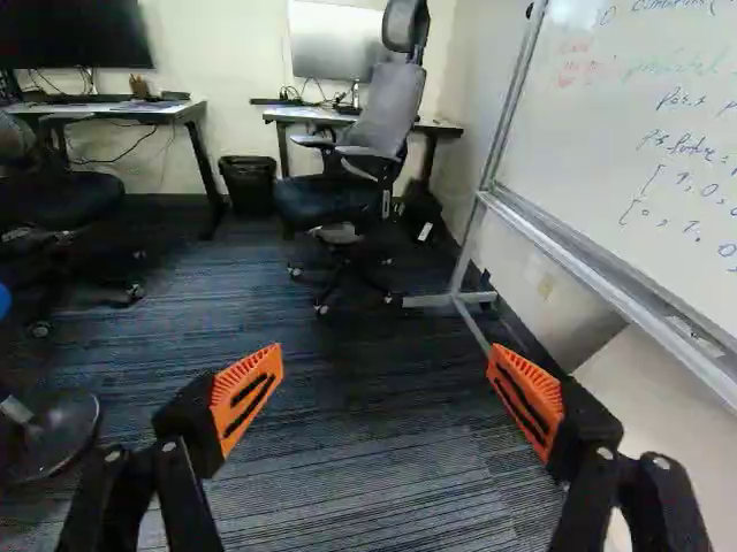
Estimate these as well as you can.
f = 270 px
> Can you tell me whether the office chair at 385,115 or the point at 415,481 is closer to the camera?
point at 415,481
> How much distance separates the camera from the point at 97,96, in centimetres?
163.6
> I want the one farther from the camera, the point at 660,37 or the point at 152,214.
point at 152,214
> Estimate the camera's range to the point at 513,38. Give it in centimetres.
129.1
> Range to the point at 662,212, in centimetres?
52.8
